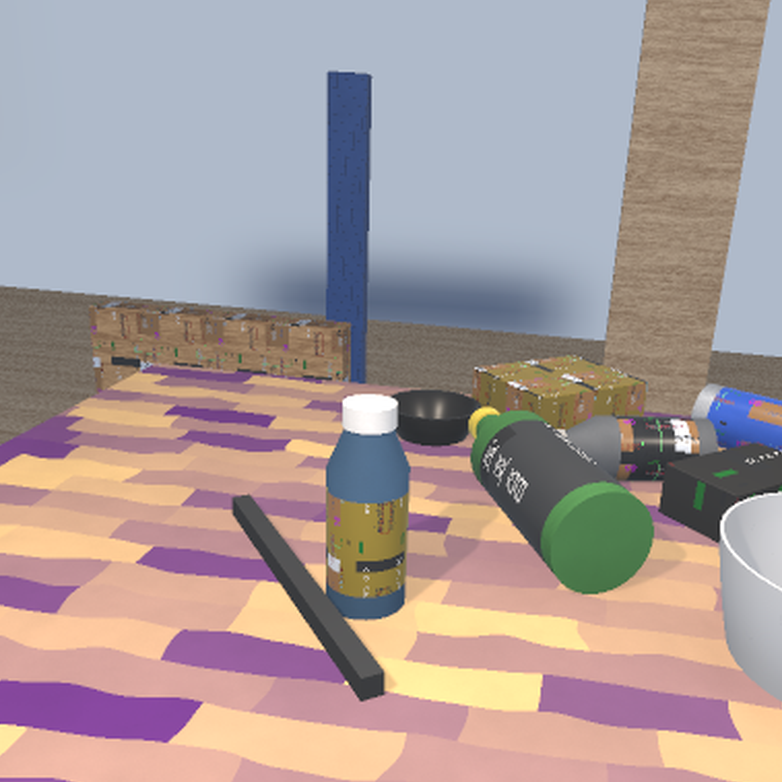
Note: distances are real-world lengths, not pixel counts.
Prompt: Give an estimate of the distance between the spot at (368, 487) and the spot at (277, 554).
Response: 4.1 in.

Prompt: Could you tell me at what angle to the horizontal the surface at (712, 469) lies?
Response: 0°.

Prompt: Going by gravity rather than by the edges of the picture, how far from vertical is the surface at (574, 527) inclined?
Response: 1°.

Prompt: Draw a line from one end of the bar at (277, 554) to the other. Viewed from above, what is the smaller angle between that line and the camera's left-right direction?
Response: 65°.

